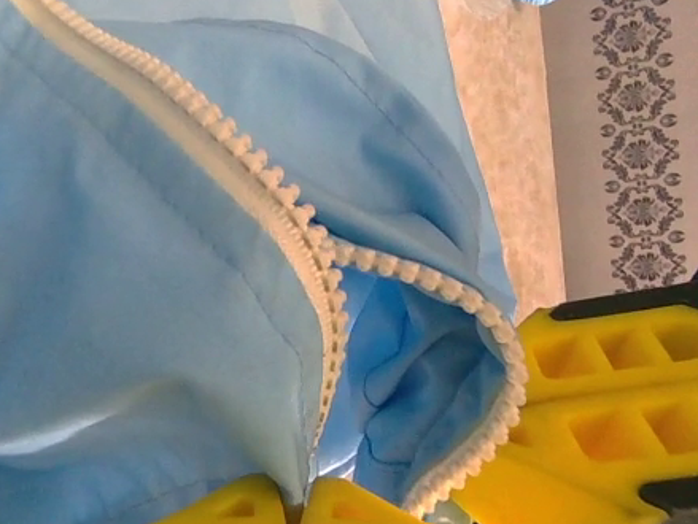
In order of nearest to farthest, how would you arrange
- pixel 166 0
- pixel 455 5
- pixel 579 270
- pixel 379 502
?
pixel 379 502 < pixel 166 0 < pixel 455 5 < pixel 579 270

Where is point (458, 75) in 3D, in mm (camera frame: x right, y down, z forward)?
(74, -128, 444)

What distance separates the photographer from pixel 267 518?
0.074 metres

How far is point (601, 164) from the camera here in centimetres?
69.9

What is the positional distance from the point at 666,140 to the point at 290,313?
0.678 metres

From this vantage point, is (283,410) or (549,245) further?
(549,245)

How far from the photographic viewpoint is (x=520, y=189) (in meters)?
0.558

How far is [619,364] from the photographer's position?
0.442 ft

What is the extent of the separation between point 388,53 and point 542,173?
1.178 feet

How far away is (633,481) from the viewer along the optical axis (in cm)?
10.9

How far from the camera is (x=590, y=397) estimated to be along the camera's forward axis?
0.405ft

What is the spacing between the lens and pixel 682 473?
0.109m

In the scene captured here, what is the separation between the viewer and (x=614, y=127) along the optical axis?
688mm

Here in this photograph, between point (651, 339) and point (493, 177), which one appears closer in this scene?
point (651, 339)

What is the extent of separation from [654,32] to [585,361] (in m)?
0.634

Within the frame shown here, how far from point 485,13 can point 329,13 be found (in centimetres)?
26.5

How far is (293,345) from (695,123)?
2.229ft

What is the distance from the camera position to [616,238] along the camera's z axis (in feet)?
2.317

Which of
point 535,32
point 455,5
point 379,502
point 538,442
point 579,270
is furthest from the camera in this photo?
point 579,270

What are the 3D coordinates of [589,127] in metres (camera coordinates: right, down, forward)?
(0.255, -0.143, 0.699)

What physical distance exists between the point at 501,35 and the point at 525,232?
0.166 meters

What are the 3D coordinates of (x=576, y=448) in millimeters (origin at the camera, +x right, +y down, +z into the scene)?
(41, 34, 116)

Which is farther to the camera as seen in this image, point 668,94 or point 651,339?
point 668,94
